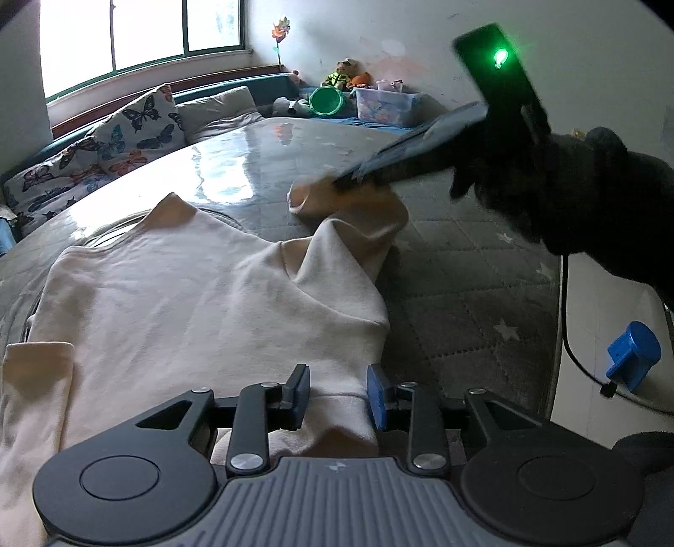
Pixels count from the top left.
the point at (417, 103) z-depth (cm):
172
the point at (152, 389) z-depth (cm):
16
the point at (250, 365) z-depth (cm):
18
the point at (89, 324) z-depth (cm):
20
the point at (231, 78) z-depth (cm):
200
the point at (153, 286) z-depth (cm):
23
